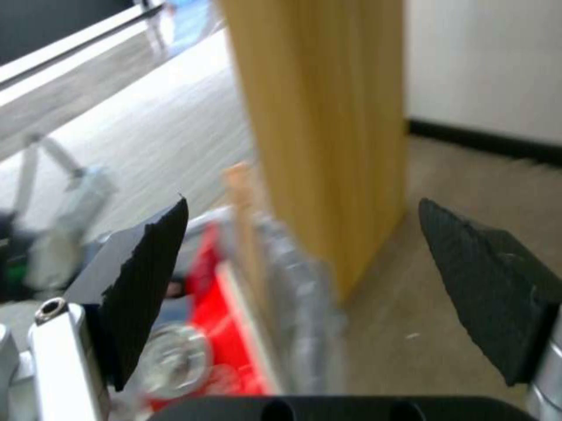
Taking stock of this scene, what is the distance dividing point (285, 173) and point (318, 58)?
0.14 meters

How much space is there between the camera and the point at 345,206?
23.17 inches

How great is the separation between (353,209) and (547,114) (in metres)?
0.51

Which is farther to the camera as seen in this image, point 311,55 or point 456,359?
point 456,359

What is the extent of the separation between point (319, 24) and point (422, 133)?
632mm

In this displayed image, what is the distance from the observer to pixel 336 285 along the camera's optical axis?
2.091ft

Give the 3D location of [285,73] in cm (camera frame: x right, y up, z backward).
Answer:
(0.4, 14.4, -39.8)

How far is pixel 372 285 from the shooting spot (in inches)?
26.70

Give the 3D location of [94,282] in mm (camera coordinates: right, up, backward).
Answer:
(-51, -15, -75)

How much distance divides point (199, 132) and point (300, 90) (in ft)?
4.06

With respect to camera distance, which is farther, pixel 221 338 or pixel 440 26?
pixel 440 26

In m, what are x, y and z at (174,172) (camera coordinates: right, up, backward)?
(-0.506, 0.130, -1.320)

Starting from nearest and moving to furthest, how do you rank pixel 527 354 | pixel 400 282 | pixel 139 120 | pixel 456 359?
pixel 527 354, pixel 456 359, pixel 400 282, pixel 139 120

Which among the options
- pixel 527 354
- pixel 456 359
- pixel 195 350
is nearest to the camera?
pixel 527 354

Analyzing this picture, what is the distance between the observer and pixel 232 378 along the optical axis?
0.23 meters

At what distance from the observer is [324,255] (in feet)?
1.89

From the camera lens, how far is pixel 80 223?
10.41 inches

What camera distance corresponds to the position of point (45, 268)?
0.26 m

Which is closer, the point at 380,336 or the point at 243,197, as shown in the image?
the point at 243,197

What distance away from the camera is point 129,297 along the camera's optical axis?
0.259 ft

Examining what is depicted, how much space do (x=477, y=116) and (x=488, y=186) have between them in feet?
0.49

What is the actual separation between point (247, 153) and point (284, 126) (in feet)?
2.86

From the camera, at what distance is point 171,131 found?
165.0 centimetres
